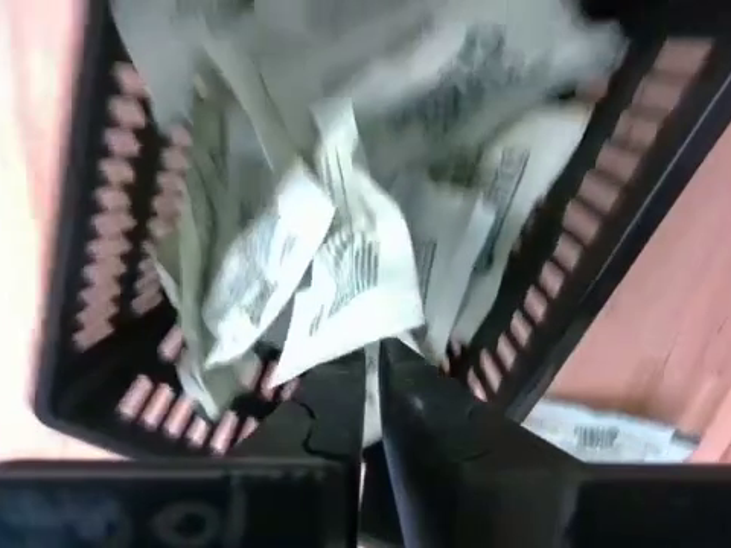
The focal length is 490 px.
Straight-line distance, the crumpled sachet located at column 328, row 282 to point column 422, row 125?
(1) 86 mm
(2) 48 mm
(2) 48 mm

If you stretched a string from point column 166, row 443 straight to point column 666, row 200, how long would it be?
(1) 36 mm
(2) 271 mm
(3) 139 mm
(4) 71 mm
(3) 139 mm

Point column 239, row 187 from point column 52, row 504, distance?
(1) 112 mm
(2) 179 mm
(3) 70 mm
(1) 112 mm

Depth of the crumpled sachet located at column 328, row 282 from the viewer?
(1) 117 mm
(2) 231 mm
(1) 117 mm

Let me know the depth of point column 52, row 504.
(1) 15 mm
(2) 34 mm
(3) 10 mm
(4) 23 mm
(2) 34 mm

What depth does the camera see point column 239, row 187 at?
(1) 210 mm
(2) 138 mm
(2) 138 mm

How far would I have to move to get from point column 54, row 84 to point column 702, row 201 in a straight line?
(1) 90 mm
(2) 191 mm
(2) 191 mm

